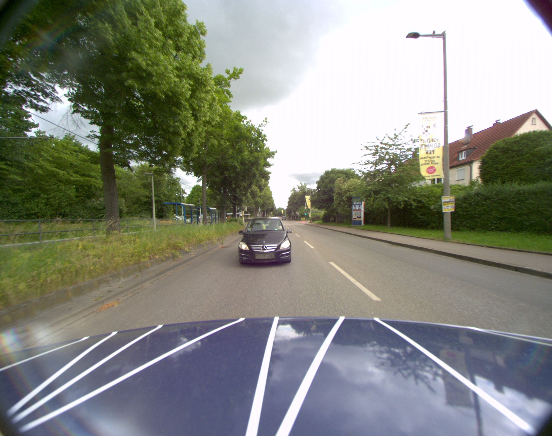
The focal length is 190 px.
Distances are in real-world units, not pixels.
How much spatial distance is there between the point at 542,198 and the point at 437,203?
588 centimetres

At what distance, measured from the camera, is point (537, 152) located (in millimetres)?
8996

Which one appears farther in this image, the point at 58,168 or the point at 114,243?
the point at 58,168

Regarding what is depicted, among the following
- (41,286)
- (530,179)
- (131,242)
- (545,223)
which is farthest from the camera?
(530,179)

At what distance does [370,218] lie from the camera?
2643 centimetres

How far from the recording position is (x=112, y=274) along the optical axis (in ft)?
14.5

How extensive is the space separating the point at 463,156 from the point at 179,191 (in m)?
49.4

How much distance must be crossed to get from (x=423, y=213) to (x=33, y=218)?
3415cm

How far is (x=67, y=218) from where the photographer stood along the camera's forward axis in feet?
65.5

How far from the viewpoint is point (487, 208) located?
11553 millimetres

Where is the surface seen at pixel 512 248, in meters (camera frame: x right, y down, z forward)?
(9.55, 1.16, 7.85)

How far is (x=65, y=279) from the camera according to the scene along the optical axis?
148 inches

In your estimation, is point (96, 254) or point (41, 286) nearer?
point (41, 286)

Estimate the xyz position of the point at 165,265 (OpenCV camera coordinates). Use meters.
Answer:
(-3.68, 1.50, 6.42)

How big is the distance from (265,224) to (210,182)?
40.4 ft

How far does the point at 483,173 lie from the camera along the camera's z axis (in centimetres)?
1275

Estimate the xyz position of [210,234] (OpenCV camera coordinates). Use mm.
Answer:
(-3774, 834, 10999)

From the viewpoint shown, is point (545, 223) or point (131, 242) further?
point (545, 223)

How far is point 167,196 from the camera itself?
3588cm

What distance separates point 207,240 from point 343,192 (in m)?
20.4

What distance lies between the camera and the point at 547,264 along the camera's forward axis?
5956 millimetres

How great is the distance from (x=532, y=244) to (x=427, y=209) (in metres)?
8.22

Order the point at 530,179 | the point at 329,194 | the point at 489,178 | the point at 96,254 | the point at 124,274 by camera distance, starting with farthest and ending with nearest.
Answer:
the point at 329,194 → the point at 489,178 → the point at 530,179 → the point at 96,254 → the point at 124,274
